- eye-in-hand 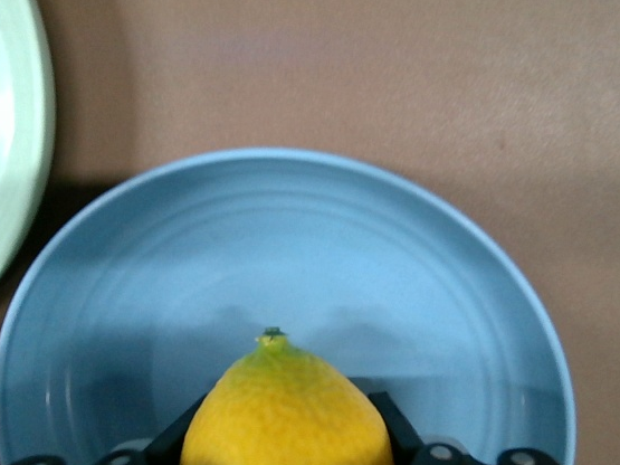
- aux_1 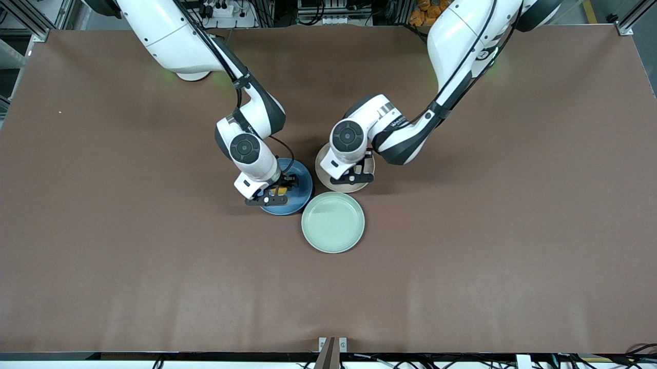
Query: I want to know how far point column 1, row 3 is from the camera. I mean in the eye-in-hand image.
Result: Approx. 137 millimetres
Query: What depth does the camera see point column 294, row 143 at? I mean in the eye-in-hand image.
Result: Approx. 153 millimetres
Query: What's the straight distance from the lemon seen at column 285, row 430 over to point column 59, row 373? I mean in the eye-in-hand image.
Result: Approx. 104 millimetres
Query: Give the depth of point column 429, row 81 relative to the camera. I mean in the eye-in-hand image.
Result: Approx. 146 millimetres
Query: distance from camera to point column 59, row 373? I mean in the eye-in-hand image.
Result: Approx. 157 millimetres
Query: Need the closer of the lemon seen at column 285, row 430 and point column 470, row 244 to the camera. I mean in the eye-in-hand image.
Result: The lemon seen at column 285, row 430
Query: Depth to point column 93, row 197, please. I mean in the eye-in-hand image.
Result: Approx. 162 millimetres
